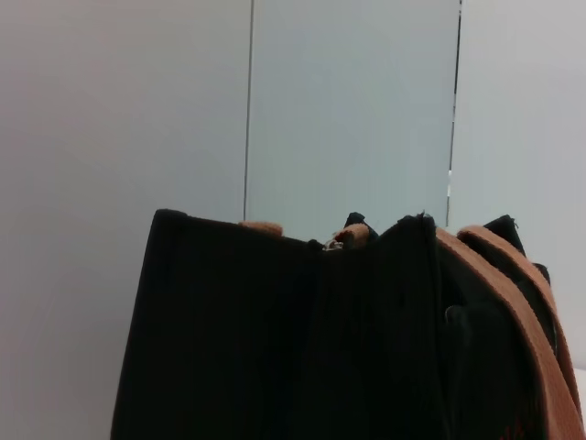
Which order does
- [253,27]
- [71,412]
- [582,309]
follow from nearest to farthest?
1. [71,412]
2. [253,27]
3. [582,309]

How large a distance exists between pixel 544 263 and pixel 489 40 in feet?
0.973

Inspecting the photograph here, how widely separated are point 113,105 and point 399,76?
14.79 inches

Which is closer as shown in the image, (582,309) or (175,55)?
(175,55)

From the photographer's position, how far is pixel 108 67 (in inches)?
17.41

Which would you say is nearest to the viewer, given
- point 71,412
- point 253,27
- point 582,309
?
point 71,412

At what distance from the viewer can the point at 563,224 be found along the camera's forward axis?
2.232 feet

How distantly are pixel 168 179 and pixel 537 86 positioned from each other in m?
0.487

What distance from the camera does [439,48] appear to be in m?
0.735

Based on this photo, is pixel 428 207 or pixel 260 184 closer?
pixel 260 184

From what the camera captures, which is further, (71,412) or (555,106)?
(555,106)

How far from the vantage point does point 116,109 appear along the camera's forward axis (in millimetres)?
447

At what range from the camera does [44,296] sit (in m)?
0.418

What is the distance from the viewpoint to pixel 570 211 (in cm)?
67.5

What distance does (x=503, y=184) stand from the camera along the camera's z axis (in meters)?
0.725

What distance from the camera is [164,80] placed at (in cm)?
47.4

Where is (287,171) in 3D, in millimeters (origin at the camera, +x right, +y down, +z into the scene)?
(0, -52, 572)

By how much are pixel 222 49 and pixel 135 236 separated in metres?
0.188

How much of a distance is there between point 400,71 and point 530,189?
0.220 metres

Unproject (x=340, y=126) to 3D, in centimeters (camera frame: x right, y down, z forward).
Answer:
(5.9, -10.7, 62.1)

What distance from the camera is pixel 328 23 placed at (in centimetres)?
59.7

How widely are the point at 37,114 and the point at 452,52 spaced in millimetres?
554

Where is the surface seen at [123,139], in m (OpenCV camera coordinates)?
(-0.132, -0.067, 0.451)
